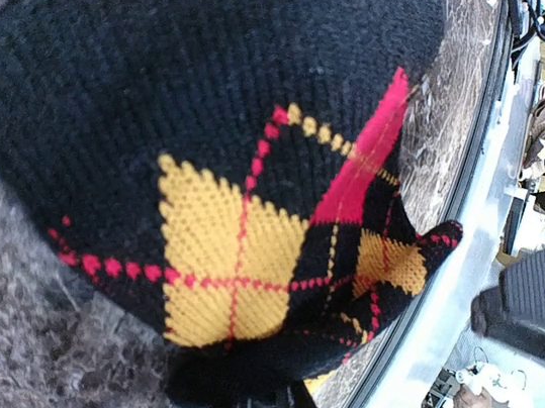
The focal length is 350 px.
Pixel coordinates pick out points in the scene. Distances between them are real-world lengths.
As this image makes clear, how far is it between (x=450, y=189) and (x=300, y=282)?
156 mm

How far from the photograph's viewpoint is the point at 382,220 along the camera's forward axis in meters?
0.107

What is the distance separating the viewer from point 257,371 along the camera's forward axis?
74 mm

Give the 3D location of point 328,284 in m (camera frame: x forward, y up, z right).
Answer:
(0.090, -0.021, 0.015)

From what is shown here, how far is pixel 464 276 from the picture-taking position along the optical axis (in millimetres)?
328

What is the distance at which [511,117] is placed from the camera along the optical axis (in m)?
0.314

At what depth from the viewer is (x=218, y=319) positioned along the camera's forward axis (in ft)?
0.215

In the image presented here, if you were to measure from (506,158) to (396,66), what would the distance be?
0.381 meters

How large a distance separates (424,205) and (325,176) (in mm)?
121

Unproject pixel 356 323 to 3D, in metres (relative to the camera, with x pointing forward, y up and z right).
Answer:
(0.086, -0.031, 0.022)

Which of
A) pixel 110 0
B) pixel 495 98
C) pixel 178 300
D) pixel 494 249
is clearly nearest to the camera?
pixel 110 0

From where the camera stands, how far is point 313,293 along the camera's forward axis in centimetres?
8.5

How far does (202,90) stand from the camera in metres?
0.043

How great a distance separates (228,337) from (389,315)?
4.5 cm

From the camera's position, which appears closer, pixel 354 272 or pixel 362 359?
pixel 354 272

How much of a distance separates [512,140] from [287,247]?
1.371 feet

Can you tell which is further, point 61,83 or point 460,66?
point 460,66

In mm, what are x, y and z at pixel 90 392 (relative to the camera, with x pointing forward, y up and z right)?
(59, -41, -38)

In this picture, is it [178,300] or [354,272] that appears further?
[354,272]

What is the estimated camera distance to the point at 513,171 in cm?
43.7

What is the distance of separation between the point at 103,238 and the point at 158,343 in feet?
0.124

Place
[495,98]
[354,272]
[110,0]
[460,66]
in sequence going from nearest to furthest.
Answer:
[110,0]
[354,272]
[460,66]
[495,98]

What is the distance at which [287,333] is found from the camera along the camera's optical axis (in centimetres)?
8.1
